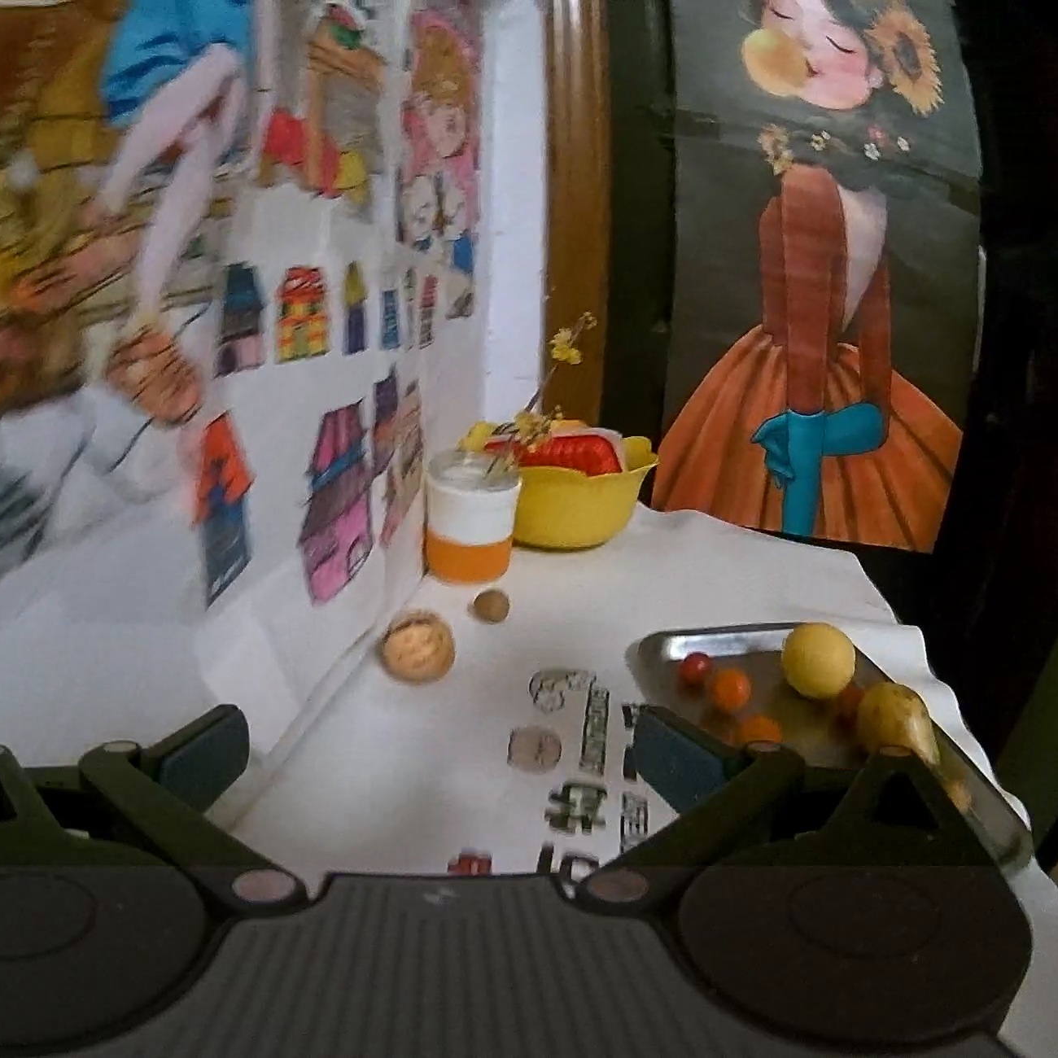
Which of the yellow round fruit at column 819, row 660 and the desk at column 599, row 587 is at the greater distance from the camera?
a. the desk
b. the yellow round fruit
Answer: a
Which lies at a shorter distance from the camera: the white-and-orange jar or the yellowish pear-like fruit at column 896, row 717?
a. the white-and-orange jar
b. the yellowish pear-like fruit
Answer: b
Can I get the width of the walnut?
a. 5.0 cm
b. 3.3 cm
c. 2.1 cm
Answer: a
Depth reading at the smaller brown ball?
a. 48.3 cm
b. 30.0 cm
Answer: a
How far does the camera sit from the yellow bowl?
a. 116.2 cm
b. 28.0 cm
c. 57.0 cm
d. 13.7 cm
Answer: c
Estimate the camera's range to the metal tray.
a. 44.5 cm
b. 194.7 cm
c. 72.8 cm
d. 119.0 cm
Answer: a
